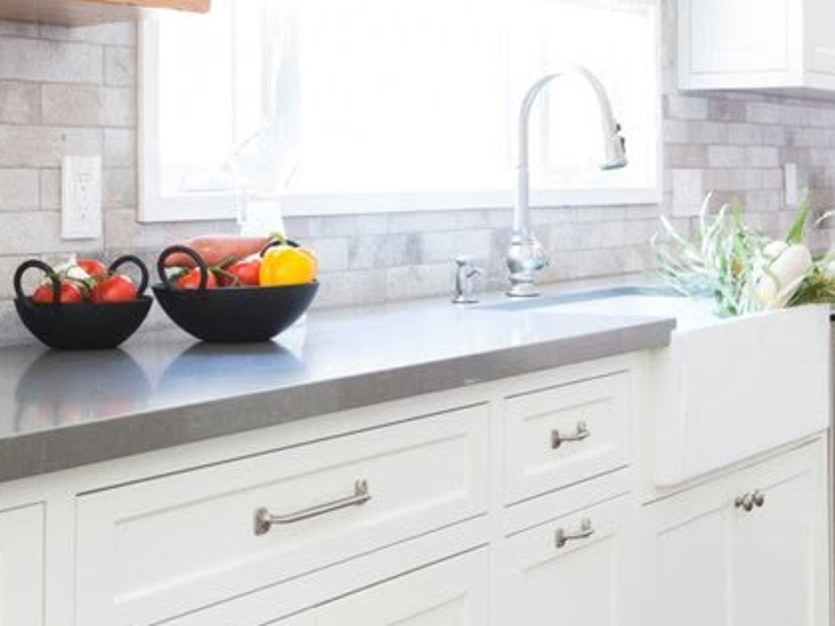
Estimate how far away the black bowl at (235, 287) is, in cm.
225.2
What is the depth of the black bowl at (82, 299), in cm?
216.6
